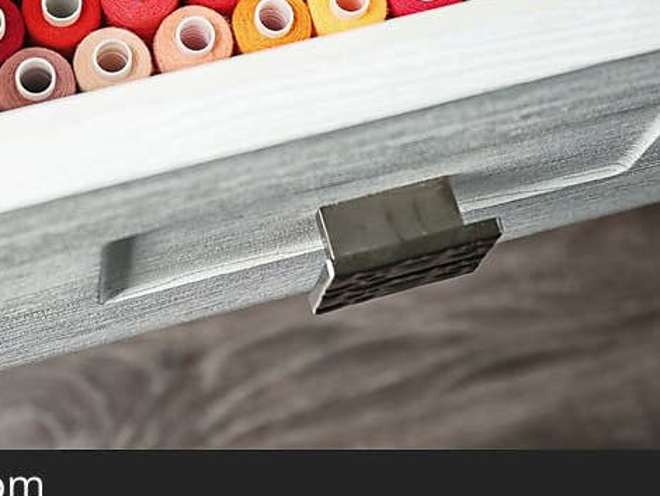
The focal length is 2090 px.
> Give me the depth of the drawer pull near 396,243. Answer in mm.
960 mm
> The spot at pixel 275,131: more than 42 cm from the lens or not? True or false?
true
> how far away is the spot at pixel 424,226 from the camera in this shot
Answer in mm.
965 mm
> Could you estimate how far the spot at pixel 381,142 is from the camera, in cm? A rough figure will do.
91 cm
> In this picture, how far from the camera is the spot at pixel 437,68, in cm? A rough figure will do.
90 cm
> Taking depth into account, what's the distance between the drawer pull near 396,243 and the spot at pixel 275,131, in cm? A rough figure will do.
11 cm
